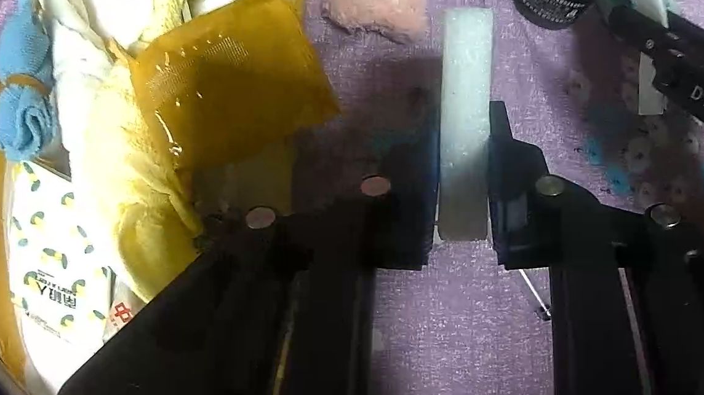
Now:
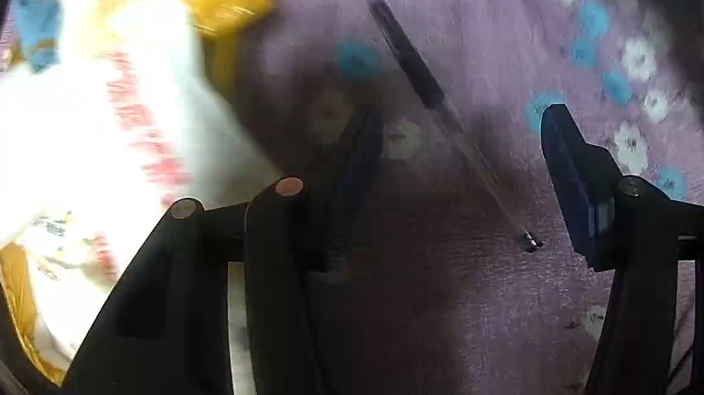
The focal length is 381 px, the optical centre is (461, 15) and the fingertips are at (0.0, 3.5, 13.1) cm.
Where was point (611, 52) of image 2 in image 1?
[617, 148]
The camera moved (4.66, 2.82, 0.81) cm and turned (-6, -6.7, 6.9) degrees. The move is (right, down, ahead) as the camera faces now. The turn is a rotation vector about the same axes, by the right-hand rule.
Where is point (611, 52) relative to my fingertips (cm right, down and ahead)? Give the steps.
Match in image 1: (617, 148)
Lens distortion: too large to triangulate
Estimated depth ≈ 19.9 cm
Right of the camera ≈ 8.3 cm
Down from the camera ≈ 2.0 cm
From the fingertips = (right, down, depth) - fingertips = (8.3, 2.0, 19.9) - (0.0, 3.5, 13.1) = (8.3, -1.5, 6.8) cm
Is that point where the fingertips would close? no
